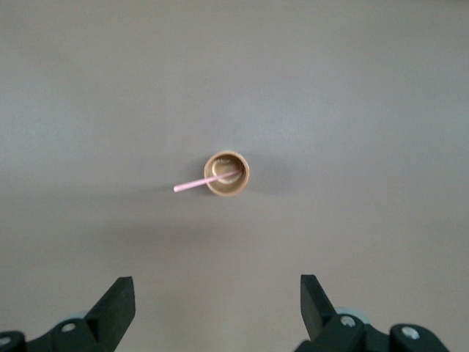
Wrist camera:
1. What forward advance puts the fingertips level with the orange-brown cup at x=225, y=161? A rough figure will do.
About 0.42 m, forward only.
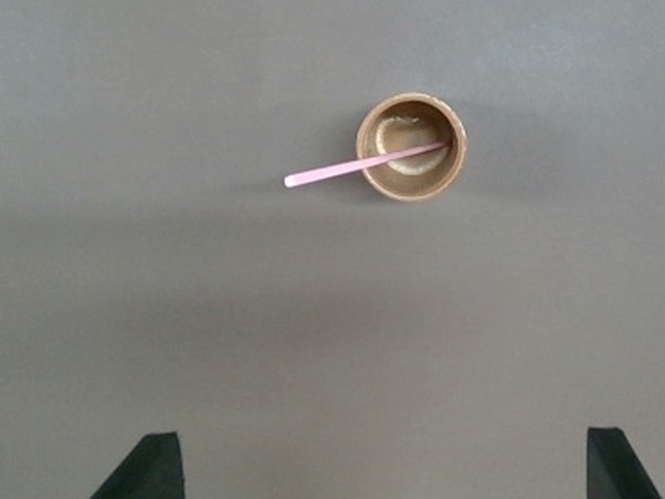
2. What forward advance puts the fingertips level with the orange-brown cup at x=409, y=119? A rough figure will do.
About 0.43 m, forward only.
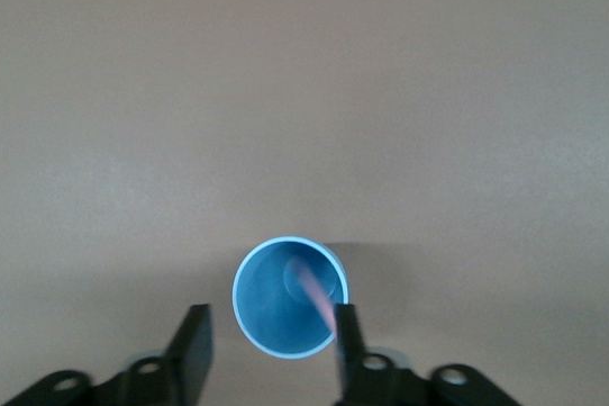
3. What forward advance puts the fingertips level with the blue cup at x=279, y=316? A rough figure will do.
About 0.17 m, forward only.
